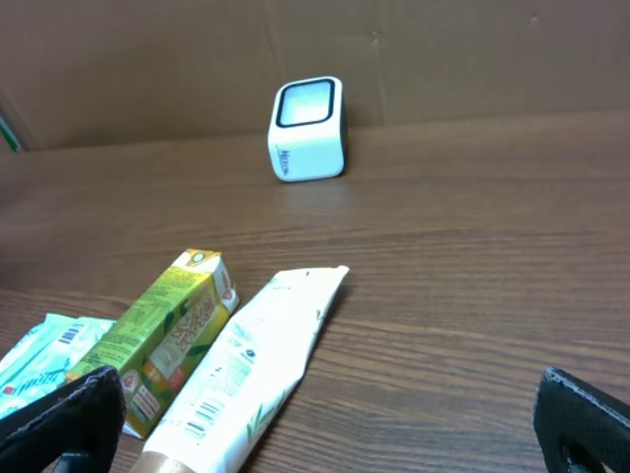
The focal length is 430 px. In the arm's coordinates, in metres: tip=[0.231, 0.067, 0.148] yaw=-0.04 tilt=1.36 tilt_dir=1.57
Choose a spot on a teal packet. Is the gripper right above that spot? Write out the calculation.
Teal packet: pixel (25, 376)
Going straight down, the gripper lands: below the picture
Gap right in the picture ~ -0.260 m
Gap up in the picture ~ 0.134 m
Picture right, in the arm's axes = (cos(yaw), sin(yaw)) = (cos(-0.04), sin(-0.04)) = (0.999, -0.040)
Picture up, in the arm's axes = (-sin(yaw), cos(yaw)) = (0.040, 0.999)
Move = gap right * picture right + gap up * picture up = -0.260 * (0.999, -0.040) + 0.134 * (0.040, 0.999) = (-0.254, 0.144) m
Goal = tip + move = (0.231, 0.067) + (-0.254, 0.144) = (-0.023, 0.211) m
Length of the move = sqrt((-0.254)**2 + 0.144**2) = 0.292 m
Lined up (within 0.02 m)? 0.292 >= 0.02, so no
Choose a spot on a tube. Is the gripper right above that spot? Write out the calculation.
Tube: pixel (247, 375)
Going straight down, the gripper lands: below the picture
Gap right in the picture ~ -0.078 m
Gap up in the picture ~ 0.109 m
Picture right, in the arm's axes = (cos(yaw), sin(yaw)) = (cos(-0.04), sin(-0.04)) = (0.999, -0.040)
Picture up, in the arm's axes = (-sin(yaw), cos(yaw)) = (0.040, 0.999)
Move = gap right * picture right + gap up * picture up = -0.078 * (0.999, -0.040) + 0.109 * (0.040, 0.999) = (-0.074, 0.112) m
Goal = tip + move = (0.231, 0.067) + (-0.074, 0.112) = (0.157, 0.179) m
Length of the move = sqrt((-0.074)**2 + 0.112**2) = 0.134 m
Lined up (within 0.02 m)? 0.134 >= 0.02, so no
